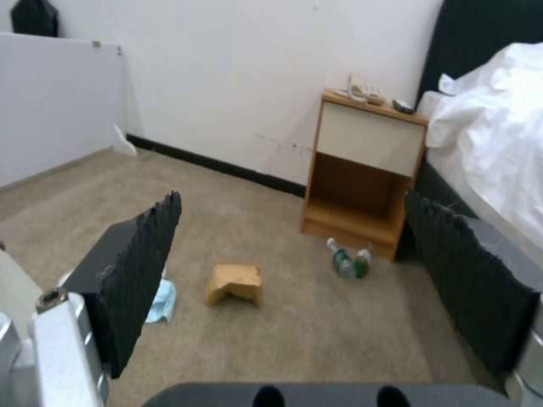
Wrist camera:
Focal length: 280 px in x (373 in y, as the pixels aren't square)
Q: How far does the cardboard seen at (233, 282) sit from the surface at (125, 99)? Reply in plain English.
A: The distance separating the surface at (125, 99) and the cardboard seen at (233, 282) is roughly 48.1 in.
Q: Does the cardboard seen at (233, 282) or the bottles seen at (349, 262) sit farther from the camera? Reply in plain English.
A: From the camera's viewpoint, the farther of the cardboard seen at (233, 282) and the bottles seen at (349, 262) is the bottles.
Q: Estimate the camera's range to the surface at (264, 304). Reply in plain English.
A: Seen from the camera, the surface at (264, 304) lies at a depth of 31.8 in.
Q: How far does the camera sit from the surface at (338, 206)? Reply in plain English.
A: As far as I can tell, the surface at (338, 206) is 49.2 in from the camera.
